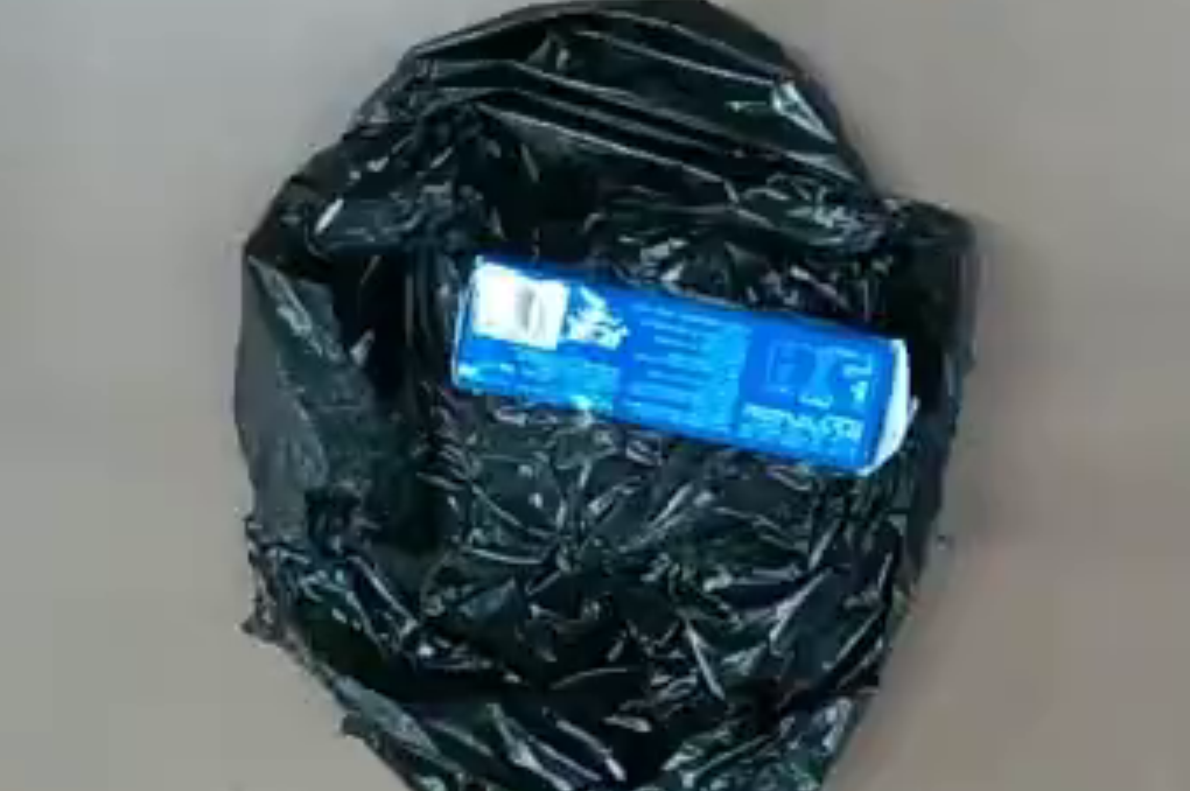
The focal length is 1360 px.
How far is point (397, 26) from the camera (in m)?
0.591
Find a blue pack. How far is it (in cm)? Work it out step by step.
Location: (792, 386)
Edges: (461, 316), (906, 412)
Span in pixels = √((906 − 461)² + (412 − 316)²) = 455 px
Actual span ≈ 18.5 cm
Depth = focal length × actual span / span in pixels = 1360 × 18.5 / 455 = 55.3 cm
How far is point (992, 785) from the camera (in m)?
0.657
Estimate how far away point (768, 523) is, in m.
0.620
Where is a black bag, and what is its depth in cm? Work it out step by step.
Location: (607, 631)
Edges: (319, 156), (874, 690)
Span in pixels = √((874 − 319)² + (690 − 156)²) = 770 px
Actual span ≈ 32.6 cm
Depth = focal length × actual span / span in pixels = 1360 × 32.6 / 770 = 57.6 cm
